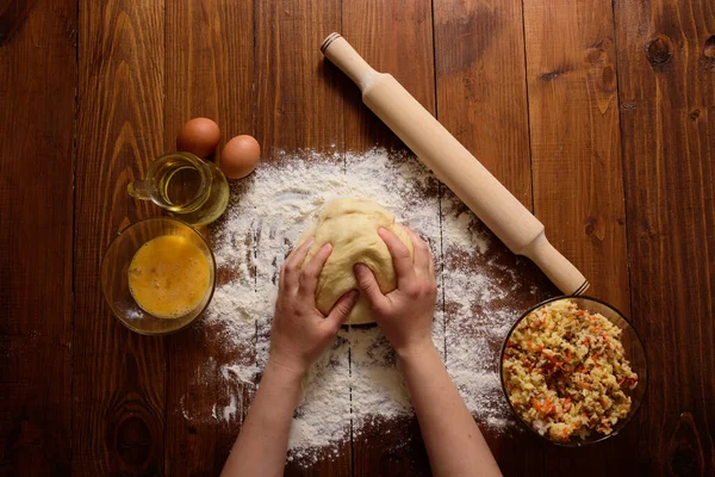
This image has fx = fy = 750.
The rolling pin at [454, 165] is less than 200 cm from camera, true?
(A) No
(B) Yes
(B)
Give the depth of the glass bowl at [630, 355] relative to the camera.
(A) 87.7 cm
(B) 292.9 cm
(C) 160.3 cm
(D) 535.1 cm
(A)
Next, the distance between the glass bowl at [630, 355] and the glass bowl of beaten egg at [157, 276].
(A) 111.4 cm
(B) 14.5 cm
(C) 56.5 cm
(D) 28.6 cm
(C)
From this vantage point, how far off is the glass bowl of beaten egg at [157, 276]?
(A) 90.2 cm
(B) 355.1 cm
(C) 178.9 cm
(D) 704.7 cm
(A)
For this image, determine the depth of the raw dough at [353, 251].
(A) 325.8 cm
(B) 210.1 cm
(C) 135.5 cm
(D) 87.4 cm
(D)
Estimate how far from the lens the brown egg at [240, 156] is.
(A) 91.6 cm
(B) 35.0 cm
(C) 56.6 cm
(A)
